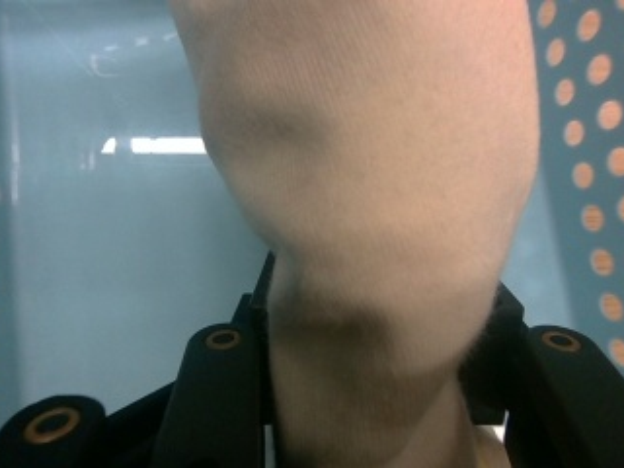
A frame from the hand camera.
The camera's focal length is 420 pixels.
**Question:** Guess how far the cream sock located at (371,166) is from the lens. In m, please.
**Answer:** About 0.057 metres from the camera.

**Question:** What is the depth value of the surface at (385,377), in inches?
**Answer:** Approximately 2.5 inches.

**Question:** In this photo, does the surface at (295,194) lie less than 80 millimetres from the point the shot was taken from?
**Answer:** Yes.

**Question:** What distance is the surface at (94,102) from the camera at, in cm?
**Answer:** The depth is 15.5 centimetres.

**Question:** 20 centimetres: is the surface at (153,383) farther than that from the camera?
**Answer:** No.

